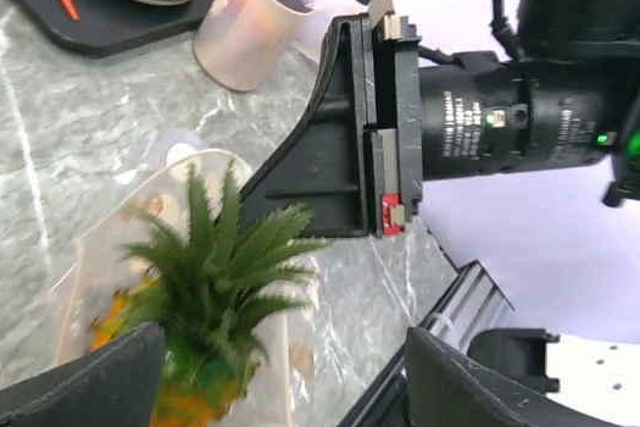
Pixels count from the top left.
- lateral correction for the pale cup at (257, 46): 4.6cm left
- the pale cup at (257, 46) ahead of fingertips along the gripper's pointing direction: 40.7cm
